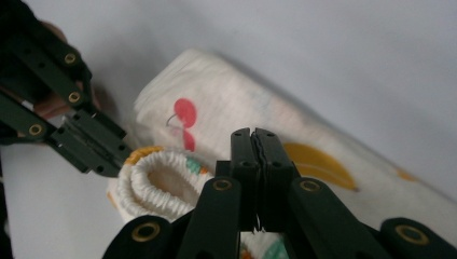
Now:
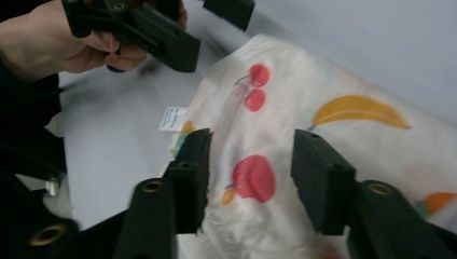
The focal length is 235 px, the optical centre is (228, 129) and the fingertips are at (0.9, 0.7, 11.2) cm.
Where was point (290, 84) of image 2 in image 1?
[223, 125]
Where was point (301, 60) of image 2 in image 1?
[233, 92]
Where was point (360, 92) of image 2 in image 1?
[303, 138]
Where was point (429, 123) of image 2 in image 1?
[382, 185]
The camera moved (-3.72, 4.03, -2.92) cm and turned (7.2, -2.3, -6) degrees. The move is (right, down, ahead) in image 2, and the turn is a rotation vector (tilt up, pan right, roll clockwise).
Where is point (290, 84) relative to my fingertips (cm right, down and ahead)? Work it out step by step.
In image 1: (223, 125)
Lens distortion: small
Corrected for the turn = (223, 125) rotated by (-7.2, 2.3, 6) degrees = (231, 155)
Disparity in y = 155 − 84 = 71 px
Pixels from centre = 155 − 129 = 26 px
Depth = (focal length × move down − pixels from centre × move ahead) ÷ disparity = (235 × 4.03 − 26 × (-2.92)) ÷ 71 = (947.05 − (-75.92)) ÷ 71 = 1022.97 ÷ 71 = 14.4 cm
Right of the camera = (x − centre x) × depth ÷ focal length = (290 − 228) × 14.4 ÷ 235 = 3.8 cm
Down from the camera = (y − centre y) × depth ÷ focal length = (84 − 129) × 14.4 ÷ 235 = -2.8 cm
Offset = (right, down, depth) − fingertips = (3.8, -2.8, 14.4) − (0.9, 0.7, 11.2) = (2.9, -3.5, 3.2) cm
Is that point where the fingertips would close? no
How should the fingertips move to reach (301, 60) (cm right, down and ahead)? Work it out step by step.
In image 1: (233, 92)
Lens distortion: small
Corrected for the turn = (233, 92) rotated by (-7.2, 2.3, 6) degrees = (245, 123)
Disparity in y = 123 − 60 = 63 px
Pixels from centre = 123 − 129 = -6 px
Depth = (focal length × move down − pixels from centre × move ahead) ÷ disparity = (235 × 4.03 − (-6) × (-2.92)) ÷ 63 = (947.05 − 17.52) ÷ 63 = 929.53 ÷ 63 = 14.8 cm
Right of the camera = (x − centre x) × depth ÷ focal length = (301 − 228) × 14.8 ÷ 235 = 4.6 cm
Down from the camera = (y − centre y) × depth ÷ focal length = (60 − 129) × 14.8 ÷ 235 = -4.3 cm
Offset = (right, down, depth) − fingertips = (4.6, -4.3, 14.8) − (0.9, 0.7, 11.2) = (3.7, -5.0, 3.6) cm
Is that point where the fingertips would close? no
